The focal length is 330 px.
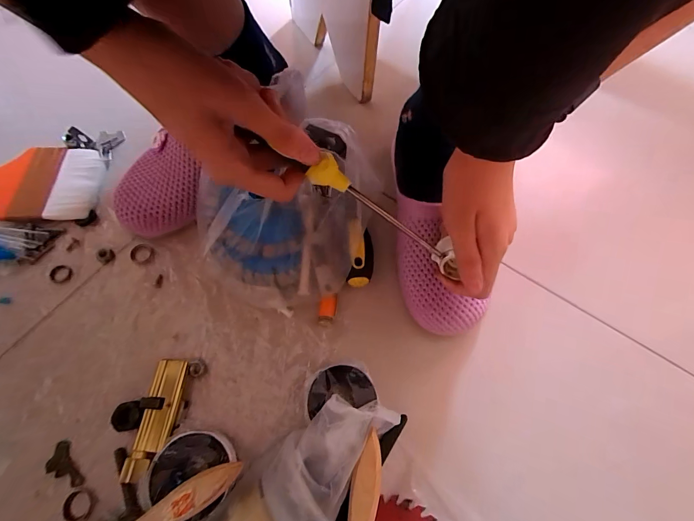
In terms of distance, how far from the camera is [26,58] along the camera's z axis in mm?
912

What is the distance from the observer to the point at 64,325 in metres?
0.31

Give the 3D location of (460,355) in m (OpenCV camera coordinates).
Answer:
(0.110, 0.091, 0.317)

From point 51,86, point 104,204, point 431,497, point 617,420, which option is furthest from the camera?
point 51,86

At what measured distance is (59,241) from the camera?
13.54 inches

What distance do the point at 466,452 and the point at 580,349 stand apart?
0.525ft

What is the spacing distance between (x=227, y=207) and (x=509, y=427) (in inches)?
12.52

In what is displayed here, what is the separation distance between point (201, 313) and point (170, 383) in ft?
0.21

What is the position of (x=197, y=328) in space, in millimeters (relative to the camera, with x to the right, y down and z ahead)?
(-137, 63, 308)

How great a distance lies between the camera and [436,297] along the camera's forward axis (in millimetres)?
302

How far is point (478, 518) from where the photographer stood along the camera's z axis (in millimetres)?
260

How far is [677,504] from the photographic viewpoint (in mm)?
273

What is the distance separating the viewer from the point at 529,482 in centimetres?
27.8

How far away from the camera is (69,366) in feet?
0.97

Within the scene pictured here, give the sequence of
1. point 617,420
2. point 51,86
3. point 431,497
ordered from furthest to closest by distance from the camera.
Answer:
1. point 51,86
2. point 617,420
3. point 431,497

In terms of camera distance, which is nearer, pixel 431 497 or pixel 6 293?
pixel 431 497

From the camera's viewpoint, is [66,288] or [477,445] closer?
[477,445]

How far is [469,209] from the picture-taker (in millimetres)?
247

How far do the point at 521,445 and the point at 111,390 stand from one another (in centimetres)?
36.0

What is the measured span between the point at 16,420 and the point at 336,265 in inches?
11.53

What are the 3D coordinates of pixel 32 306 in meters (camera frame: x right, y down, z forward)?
(-0.296, 0.043, 0.316)

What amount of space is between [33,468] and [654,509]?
502mm
